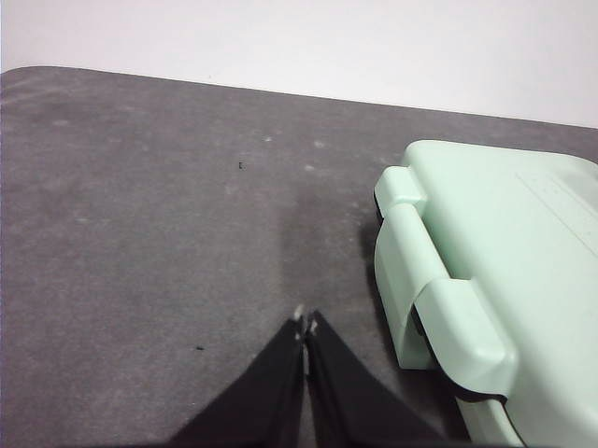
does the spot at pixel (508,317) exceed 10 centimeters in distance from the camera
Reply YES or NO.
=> YES
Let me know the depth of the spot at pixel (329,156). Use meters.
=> approximately 0.512 meters
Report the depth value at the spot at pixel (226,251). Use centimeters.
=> approximately 33.6 centimeters
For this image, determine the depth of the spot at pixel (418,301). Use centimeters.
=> approximately 22.1 centimeters
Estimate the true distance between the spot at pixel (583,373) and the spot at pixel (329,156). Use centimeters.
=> approximately 38.6 centimeters
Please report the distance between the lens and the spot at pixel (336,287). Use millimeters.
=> approximately 318 millimeters
